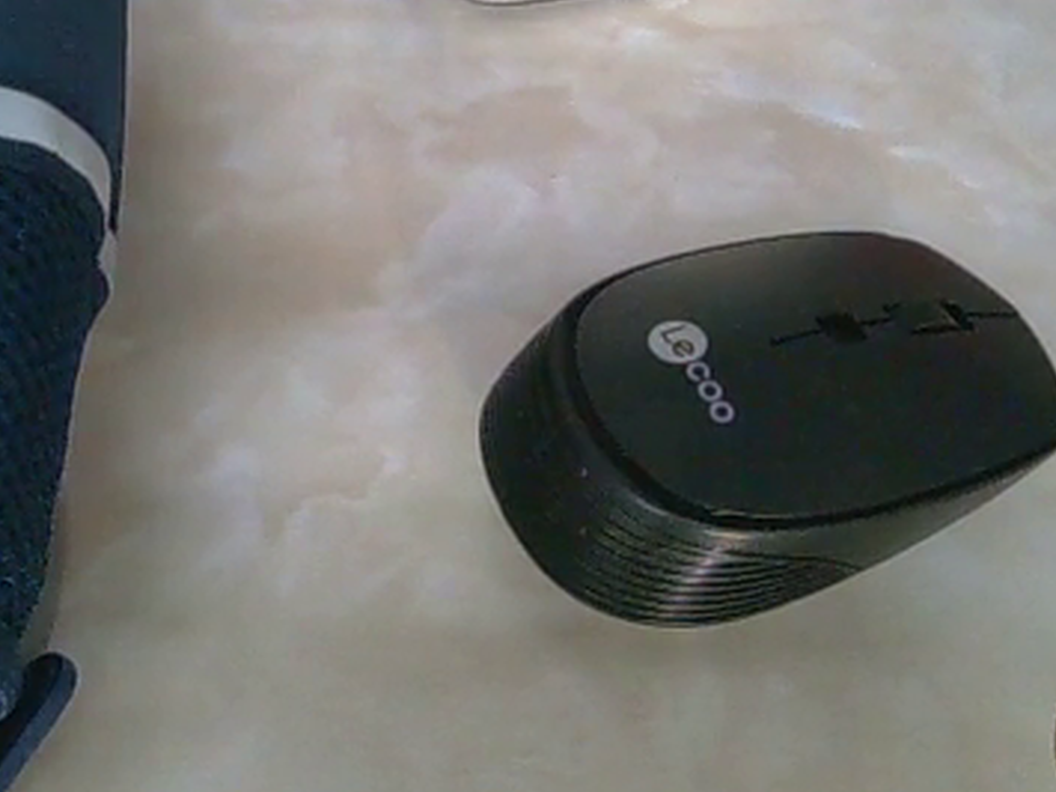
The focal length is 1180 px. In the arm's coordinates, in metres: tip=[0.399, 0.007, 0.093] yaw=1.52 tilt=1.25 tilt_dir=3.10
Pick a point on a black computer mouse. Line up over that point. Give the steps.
Black computer mouse: at (748, 418)
Where the gripper would land: below the picture
Offset right in the picture ≈ 0.038 m
Offset up in the picture ≈ 0.065 m
Picture right, in the arm's axes = (cos(yaw), sin(yaw)) = (cos(1.52), sin(1.52)) = (0.051, 0.999)
Picture up, in the arm's axes = (-sin(yaw), cos(yaw)) = (-0.999, 0.051)
Move = offset right × picture right + offset up × picture up = 0.038 × (0.051, 0.999) + 0.065 × (-0.999, 0.051) = (-0.063, 0.041) m
Target = tip + move = (0.399, 0.007) + (-0.063, 0.041) = (0.336, 0.048) m
Distance to move = √((-0.063)² + 0.041²) = 0.075 m
Already lined up (within 0.02 m)? 0.075 ≥ 0.02, so no
